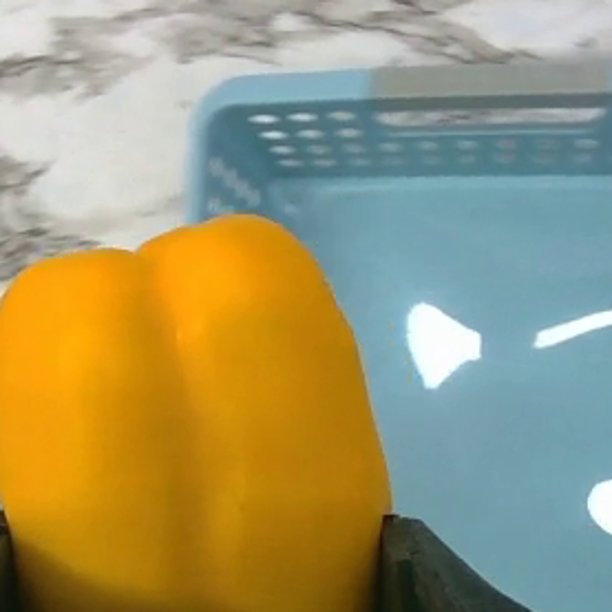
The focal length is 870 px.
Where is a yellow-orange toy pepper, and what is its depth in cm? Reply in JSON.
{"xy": [186, 440], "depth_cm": 12.6}
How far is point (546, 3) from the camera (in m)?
0.367
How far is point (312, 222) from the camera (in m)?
0.390
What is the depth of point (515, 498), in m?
0.368
